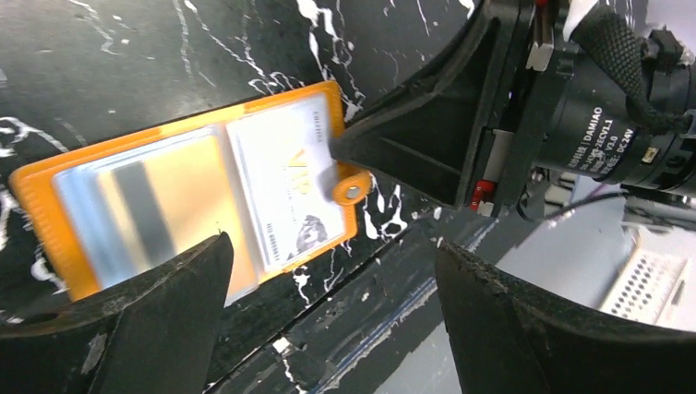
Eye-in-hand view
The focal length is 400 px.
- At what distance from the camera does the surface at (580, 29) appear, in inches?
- The camera is 6 in from the surface at (580, 29).
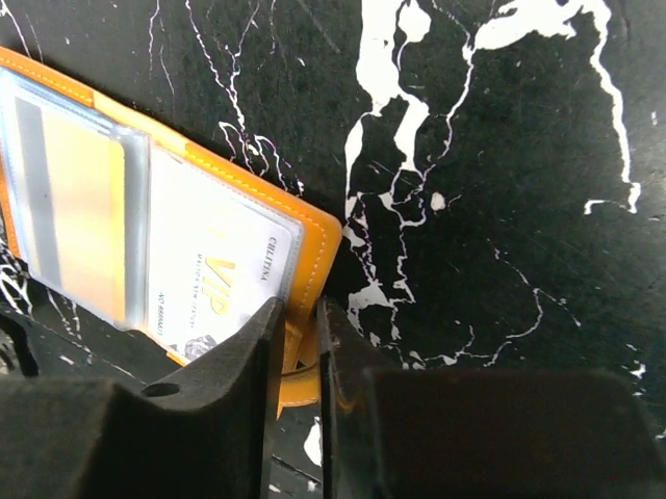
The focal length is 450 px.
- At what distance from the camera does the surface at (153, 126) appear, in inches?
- The camera is 6 in from the surface at (153, 126).
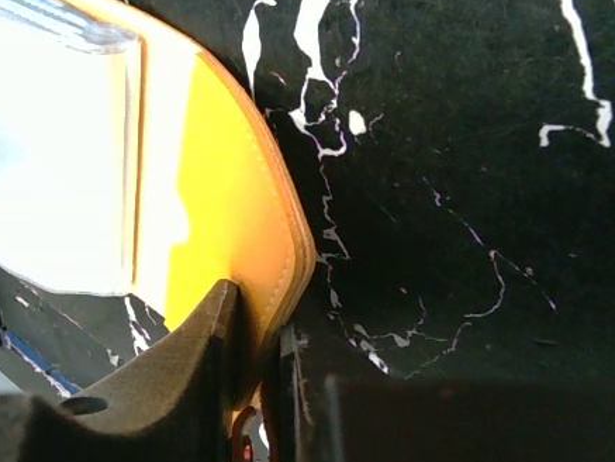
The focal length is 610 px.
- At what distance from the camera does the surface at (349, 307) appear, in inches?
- The camera is 6 in from the surface at (349, 307).
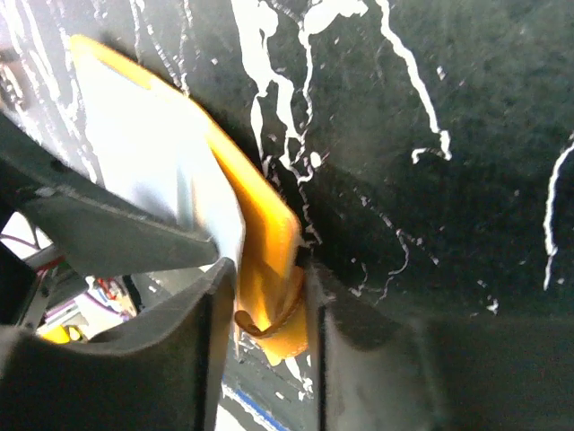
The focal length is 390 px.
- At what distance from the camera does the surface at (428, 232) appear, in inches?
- The camera is 4 in from the surface at (428, 232).
